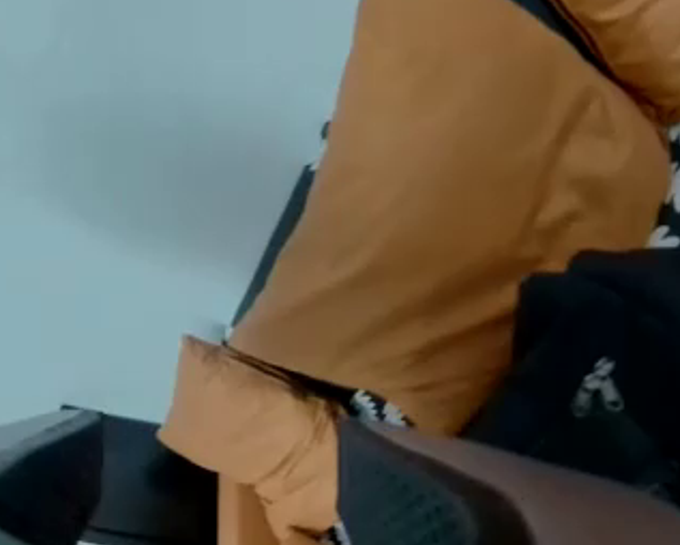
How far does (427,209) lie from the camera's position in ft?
1.00

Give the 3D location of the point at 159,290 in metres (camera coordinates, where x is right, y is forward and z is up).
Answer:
(-0.343, 0.561, -0.040)

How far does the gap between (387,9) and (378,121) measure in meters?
0.10

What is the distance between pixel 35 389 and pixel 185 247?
2.592 ft

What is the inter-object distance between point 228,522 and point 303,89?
3.183 ft

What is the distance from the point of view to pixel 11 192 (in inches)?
13.26

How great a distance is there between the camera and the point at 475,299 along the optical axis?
13.77 inches

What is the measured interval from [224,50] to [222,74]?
3.1 centimetres

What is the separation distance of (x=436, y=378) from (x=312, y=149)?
0.35m

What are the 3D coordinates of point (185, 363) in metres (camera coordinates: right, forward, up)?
(-0.292, 0.577, -0.187)

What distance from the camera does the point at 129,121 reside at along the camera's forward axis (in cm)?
35.1

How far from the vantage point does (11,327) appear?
1.669 ft

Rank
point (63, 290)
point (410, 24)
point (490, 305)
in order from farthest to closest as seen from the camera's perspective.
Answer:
point (63, 290) → point (490, 305) → point (410, 24)

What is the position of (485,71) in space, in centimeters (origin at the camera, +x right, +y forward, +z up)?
(13.8, 26.6, 16.7)

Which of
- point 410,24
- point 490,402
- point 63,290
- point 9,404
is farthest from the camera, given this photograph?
point 9,404

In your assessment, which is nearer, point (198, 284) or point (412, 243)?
point (412, 243)

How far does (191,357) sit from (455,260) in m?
0.49

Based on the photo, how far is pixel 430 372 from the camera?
413mm

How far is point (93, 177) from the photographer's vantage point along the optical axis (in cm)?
38.0

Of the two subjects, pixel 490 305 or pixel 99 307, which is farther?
pixel 99 307

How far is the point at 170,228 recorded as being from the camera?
0.48 m

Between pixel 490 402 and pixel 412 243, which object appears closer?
pixel 412 243

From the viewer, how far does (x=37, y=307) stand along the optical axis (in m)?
0.50
